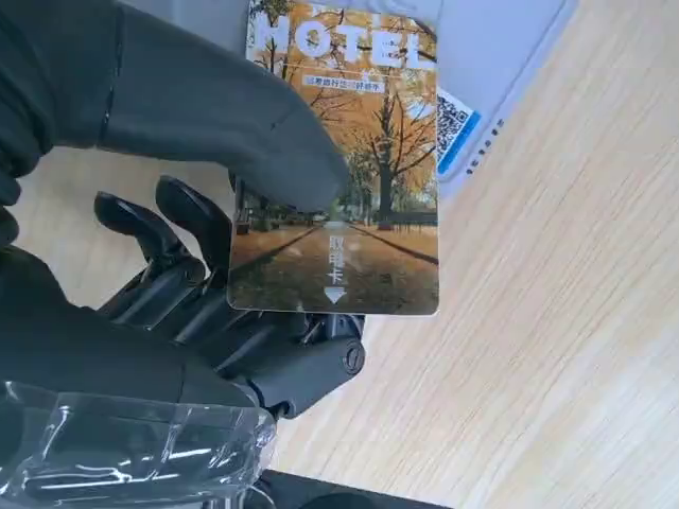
Can you tell me whether the spot at pixel column 491, row 411 or the spot at pixel column 567, row 84 is closer to the camera?
The spot at pixel column 567, row 84

Can you tell me whether the spot at pixel column 467, row 185 or the spot at pixel column 549, row 311 is closer to the camera?
The spot at pixel column 467, row 185

Can you tell me whether the spot at pixel column 99, row 174 or the spot at pixel column 673, row 321 is closer to the camera?
The spot at pixel column 99, row 174

distance from camera to the spot at pixel column 558, row 235, in cm? Round it.
Roughly 20 cm

